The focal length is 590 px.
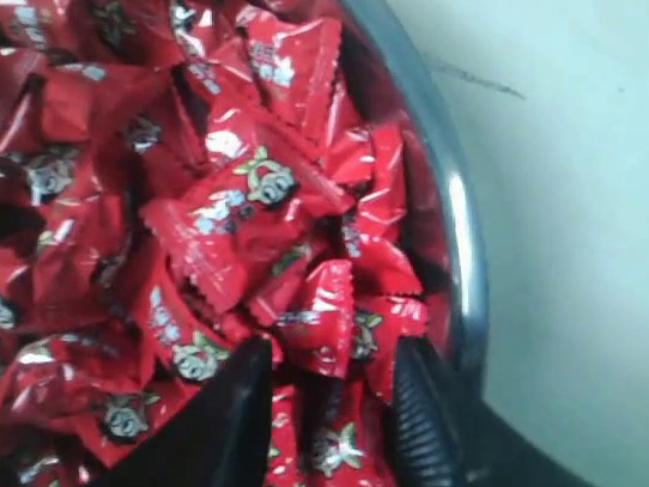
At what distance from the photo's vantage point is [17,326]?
143 millimetres

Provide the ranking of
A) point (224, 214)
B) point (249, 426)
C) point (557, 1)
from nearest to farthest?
point (249, 426) → point (224, 214) → point (557, 1)

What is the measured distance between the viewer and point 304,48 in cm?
14.5

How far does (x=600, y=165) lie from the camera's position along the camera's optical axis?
17.4cm

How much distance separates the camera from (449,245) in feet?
0.46

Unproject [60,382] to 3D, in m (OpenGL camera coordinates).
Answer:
(-0.062, -0.032, -0.142)

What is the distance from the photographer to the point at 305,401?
158 millimetres

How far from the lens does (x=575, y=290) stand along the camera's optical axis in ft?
0.58

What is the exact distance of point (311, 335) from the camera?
0.502ft

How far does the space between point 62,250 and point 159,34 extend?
0.06 metres

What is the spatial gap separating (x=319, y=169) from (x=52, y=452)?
0.344 ft

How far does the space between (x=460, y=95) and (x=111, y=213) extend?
0.10m

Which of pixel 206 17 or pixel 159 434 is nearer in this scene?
pixel 159 434

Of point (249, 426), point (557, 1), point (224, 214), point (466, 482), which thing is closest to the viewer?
point (466, 482)

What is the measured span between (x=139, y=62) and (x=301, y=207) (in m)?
0.06

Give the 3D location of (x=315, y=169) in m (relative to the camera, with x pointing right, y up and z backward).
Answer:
(-0.002, 0.019, -0.152)

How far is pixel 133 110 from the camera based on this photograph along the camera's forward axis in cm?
14.8

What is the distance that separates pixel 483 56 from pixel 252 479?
13.3 cm

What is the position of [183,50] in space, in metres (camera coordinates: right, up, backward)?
(-0.036, 0.050, -0.153)

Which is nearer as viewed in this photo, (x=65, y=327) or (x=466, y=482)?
(x=466, y=482)

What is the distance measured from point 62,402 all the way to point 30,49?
0.09 m

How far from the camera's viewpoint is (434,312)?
14.8 cm

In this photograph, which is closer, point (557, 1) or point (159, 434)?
point (159, 434)
